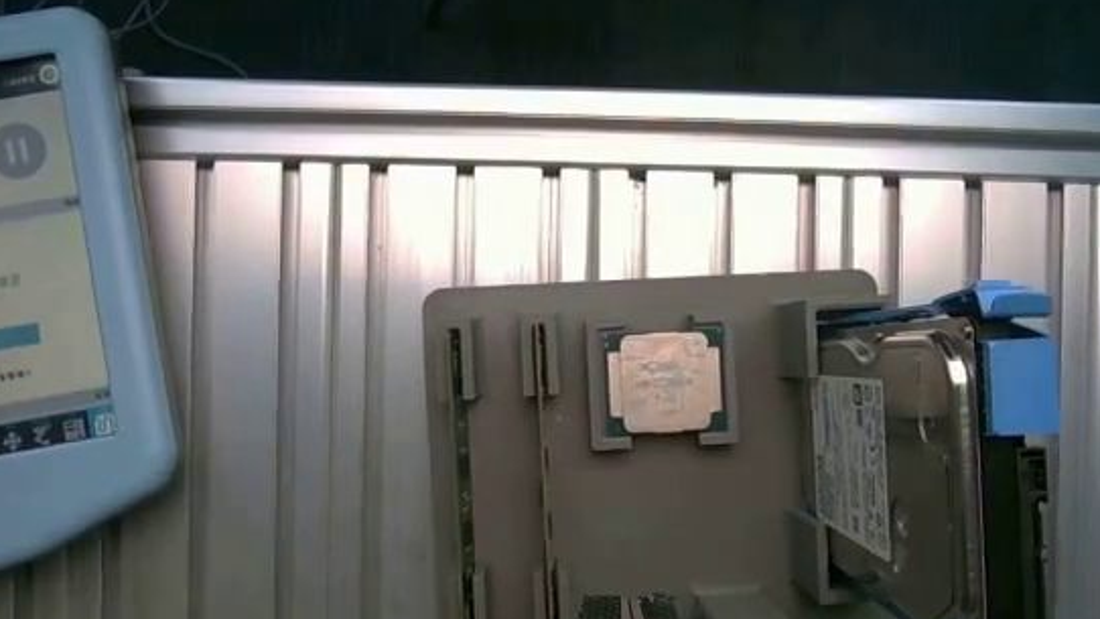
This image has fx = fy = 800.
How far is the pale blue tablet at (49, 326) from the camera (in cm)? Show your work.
Real size ≈ 22.4 cm
Edge pixels: (49, 11), (49, 546)
Size in the image = 546 − 11 = 535 px
Depth = focal length × real size ÷ size in the image = 800 × 22.4 ÷ 535 = 33.5 cm
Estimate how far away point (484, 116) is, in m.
0.371
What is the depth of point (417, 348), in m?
0.366
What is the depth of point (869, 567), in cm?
28.9
